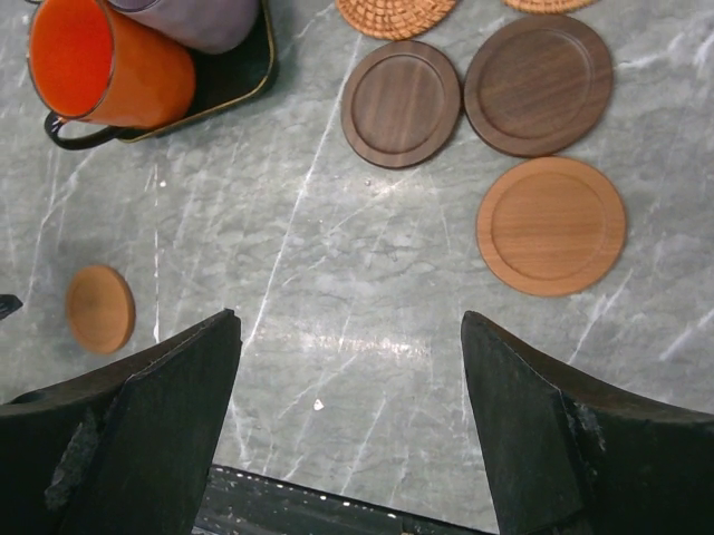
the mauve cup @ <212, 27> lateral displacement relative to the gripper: Left: 0.109 m.
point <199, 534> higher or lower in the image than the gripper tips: Lower.
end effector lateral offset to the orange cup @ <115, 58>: Left: 0.167 m.
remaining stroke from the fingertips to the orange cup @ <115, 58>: 0.216 m.
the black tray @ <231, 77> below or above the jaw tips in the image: Above.
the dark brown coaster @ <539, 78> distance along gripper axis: 0.189 m.
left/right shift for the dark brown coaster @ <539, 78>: Right: 0.115 m.
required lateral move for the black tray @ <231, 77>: Left.
